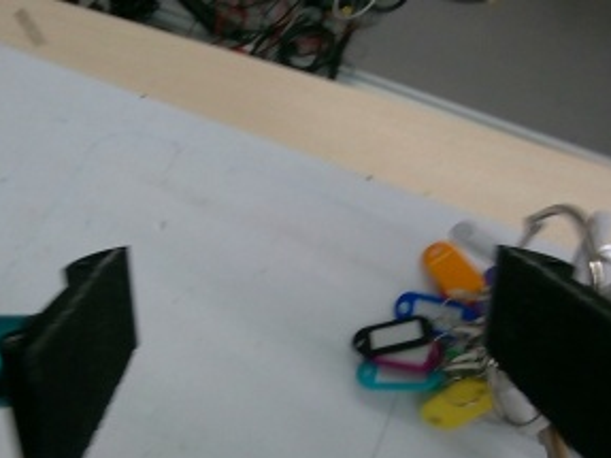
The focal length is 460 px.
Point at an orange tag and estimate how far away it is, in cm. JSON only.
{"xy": [454, 273], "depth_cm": 27.4}
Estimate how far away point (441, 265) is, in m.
0.28
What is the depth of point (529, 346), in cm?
8.8
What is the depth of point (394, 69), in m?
1.12
